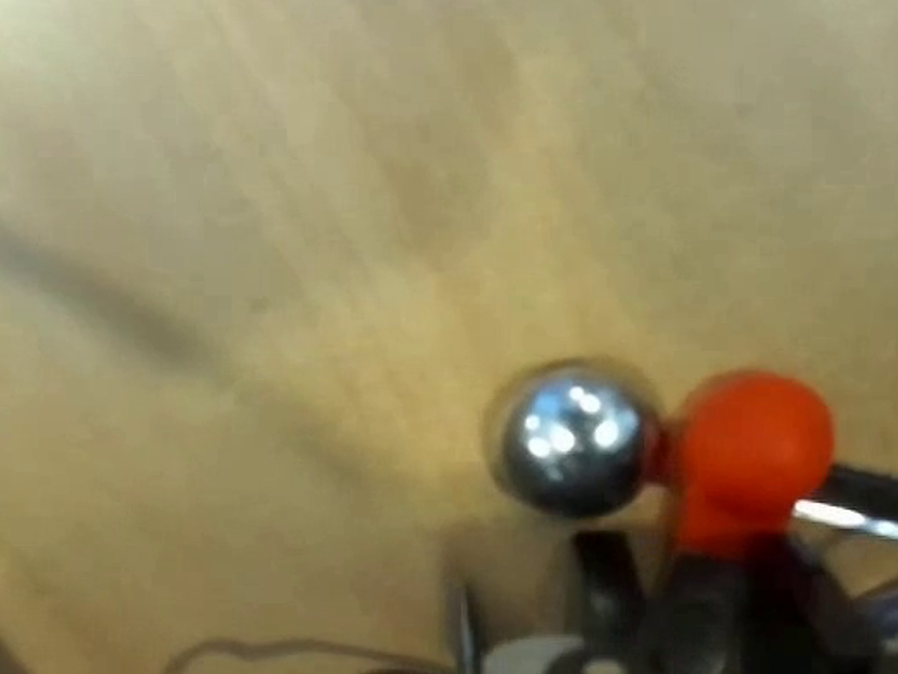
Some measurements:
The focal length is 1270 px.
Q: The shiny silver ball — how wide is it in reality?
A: Approximately 2.1 cm
